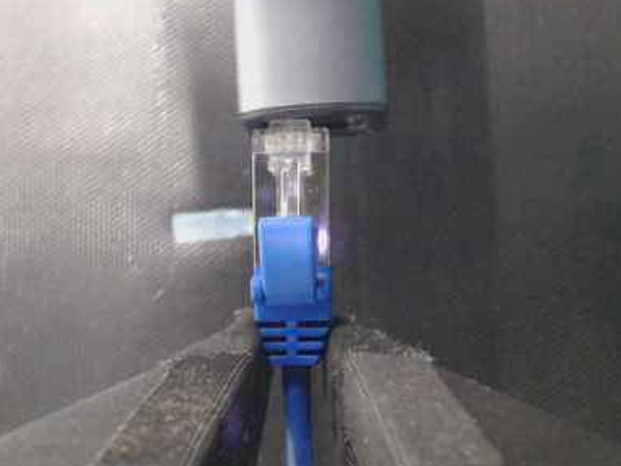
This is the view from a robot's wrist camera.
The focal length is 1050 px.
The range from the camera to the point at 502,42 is 8.7in.
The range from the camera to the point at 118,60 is 8.7in.
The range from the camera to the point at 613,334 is 8.1in.
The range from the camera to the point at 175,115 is 8.6in.
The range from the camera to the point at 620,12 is 8.7in.
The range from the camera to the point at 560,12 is 8.7in.
